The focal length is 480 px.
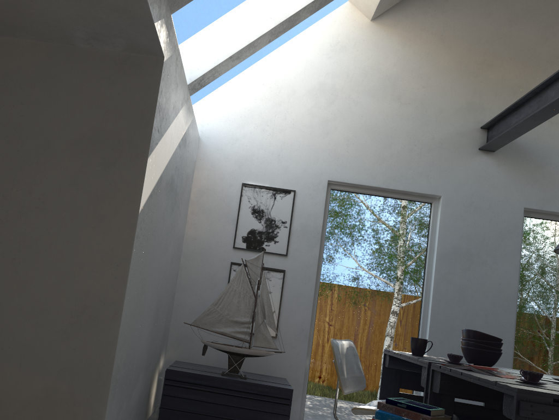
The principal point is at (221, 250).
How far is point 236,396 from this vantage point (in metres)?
3.39

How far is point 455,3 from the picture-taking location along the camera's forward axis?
4313 mm

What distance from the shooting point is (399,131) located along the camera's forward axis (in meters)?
4.20

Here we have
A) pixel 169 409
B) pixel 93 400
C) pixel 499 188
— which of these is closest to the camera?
pixel 93 400

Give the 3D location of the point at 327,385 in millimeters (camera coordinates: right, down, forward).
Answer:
(897, 1148, 4067)

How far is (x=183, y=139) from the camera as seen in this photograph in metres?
3.42

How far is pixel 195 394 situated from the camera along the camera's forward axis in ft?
11.1

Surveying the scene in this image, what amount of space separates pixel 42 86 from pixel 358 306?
118 inches

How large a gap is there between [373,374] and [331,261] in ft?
3.34

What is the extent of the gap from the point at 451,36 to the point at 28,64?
12.1 feet

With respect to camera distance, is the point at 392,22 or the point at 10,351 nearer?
the point at 10,351

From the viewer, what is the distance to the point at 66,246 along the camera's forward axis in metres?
2.36

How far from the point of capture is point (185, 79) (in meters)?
3.15

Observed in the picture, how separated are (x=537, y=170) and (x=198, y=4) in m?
9.49

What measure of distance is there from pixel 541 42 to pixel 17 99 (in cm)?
443

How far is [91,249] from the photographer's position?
2.35m

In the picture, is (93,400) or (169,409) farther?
(169,409)

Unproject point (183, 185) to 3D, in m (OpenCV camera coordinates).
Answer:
(-0.28, -0.51, 3.72)

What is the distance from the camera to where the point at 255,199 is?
4167mm

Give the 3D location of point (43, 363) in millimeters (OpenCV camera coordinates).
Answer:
(-856, 541, 2301)

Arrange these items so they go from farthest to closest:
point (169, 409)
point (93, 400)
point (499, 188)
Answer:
point (499, 188) → point (169, 409) → point (93, 400)

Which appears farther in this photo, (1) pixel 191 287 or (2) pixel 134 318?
(1) pixel 191 287

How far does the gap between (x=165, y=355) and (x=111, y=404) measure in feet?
5.57
